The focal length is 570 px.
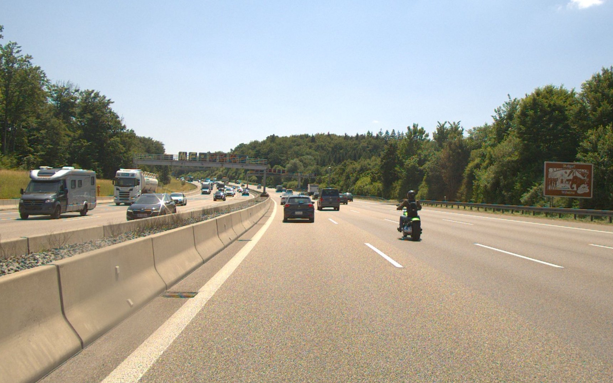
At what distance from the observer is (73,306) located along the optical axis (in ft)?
19.3

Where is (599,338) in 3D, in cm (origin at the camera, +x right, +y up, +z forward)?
(311, -149, 604)

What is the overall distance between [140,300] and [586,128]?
53699 millimetres

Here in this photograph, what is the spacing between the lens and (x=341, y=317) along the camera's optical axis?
7.15 metres

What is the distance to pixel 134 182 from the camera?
67787mm

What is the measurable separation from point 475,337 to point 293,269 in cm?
595

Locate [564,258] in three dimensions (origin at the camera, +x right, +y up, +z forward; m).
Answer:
(6.21, -1.53, 13.69)

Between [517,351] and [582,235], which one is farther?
[582,235]

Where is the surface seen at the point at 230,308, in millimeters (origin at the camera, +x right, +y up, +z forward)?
(-1024, -1510, 7771)

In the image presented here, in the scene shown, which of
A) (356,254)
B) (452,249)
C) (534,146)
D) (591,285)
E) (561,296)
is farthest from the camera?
(534,146)

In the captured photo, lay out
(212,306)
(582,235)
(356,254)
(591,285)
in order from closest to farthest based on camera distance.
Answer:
(212,306)
(591,285)
(356,254)
(582,235)

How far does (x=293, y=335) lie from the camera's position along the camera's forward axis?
20.3 ft

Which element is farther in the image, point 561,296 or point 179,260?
point 179,260

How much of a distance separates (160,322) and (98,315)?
2.71 feet

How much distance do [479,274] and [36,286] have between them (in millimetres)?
8218

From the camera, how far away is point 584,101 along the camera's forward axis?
202 ft

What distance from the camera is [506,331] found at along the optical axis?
6344 mm

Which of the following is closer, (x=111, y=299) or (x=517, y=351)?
(x=517, y=351)

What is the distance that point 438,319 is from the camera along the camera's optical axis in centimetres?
703

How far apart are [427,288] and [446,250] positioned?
251 inches

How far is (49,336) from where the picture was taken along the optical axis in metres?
5.13

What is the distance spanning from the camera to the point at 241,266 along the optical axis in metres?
12.0

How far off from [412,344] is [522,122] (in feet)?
187
